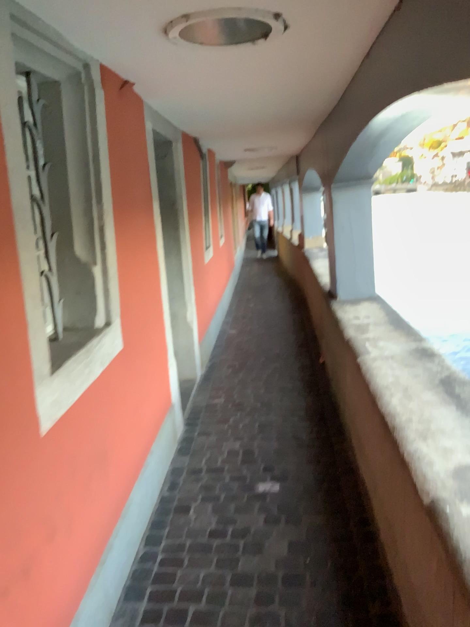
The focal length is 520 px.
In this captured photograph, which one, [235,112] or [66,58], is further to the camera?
[235,112]

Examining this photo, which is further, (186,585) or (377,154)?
(377,154)

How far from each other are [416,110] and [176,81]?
106 cm

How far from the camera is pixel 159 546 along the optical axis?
7.15 ft

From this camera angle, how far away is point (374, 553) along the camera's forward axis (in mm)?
2057

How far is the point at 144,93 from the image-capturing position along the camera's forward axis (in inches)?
99.5

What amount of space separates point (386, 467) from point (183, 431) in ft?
5.41

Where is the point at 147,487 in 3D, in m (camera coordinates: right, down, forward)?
(-0.39, 0.82, 2.37)

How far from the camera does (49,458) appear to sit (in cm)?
146

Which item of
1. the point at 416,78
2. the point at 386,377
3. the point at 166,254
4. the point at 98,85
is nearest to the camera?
the point at 416,78

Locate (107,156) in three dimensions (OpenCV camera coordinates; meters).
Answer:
(-0.54, -0.64, 2.24)

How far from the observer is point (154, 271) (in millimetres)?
2656

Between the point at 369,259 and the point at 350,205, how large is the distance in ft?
1.42

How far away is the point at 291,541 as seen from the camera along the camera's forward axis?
2.18m

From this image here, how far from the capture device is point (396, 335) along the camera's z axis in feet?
9.52

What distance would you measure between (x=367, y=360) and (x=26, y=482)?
5.65ft

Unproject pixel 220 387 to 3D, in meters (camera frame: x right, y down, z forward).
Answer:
(-0.11, 0.63, 4.13)

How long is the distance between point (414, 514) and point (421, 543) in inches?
3.8

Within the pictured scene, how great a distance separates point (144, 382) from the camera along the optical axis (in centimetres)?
255

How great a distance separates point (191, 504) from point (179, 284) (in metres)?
1.89

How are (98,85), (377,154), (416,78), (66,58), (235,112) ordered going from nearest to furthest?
(416,78) → (66,58) → (98,85) → (377,154) → (235,112)

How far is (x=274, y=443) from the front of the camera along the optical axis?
310cm

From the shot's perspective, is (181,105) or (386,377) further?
(181,105)
